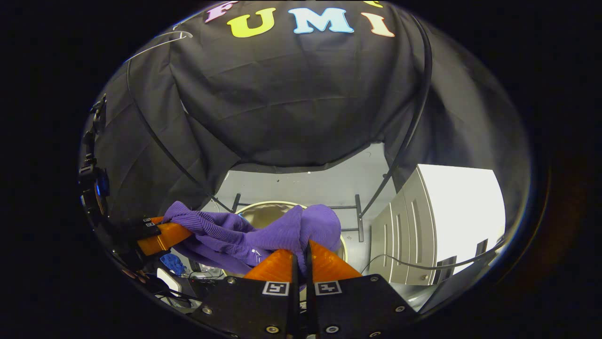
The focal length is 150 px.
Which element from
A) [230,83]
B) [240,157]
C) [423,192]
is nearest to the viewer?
[423,192]

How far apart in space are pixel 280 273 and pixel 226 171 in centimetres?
121.9

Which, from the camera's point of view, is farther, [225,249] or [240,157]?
[240,157]

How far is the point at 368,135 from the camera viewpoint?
1.039 metres

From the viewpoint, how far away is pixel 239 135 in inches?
38.11

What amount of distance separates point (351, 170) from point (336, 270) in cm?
100.0

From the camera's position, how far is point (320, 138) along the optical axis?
97.5cm

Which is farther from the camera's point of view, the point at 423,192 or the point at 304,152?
the point at 304,152

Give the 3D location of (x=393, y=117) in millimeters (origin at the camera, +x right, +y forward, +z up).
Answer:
(695, 912, 472)

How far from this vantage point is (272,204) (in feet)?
1.500

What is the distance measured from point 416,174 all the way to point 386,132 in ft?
2.820

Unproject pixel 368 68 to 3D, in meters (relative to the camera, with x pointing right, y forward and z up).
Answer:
(0.393, 0.614, 0.699)

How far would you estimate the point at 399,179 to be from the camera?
0.914 m

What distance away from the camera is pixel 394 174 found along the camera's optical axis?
947 mm

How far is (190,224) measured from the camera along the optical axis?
0.138 metres

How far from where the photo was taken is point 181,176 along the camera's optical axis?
80.4cm

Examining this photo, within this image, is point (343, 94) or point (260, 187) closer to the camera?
point (343, 94)

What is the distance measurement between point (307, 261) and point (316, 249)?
0.020 m

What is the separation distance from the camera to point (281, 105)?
0.817m

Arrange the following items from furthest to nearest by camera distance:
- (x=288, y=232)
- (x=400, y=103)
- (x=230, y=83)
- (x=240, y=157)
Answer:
(x=240, y=157), (x=400, y=103), (x=230, y=83), (x=288, y=232)

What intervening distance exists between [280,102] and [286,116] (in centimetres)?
11.0

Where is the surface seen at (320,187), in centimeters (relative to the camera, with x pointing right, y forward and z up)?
(12.6, 96.3, -10.6)

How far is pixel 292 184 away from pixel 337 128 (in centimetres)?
51.8
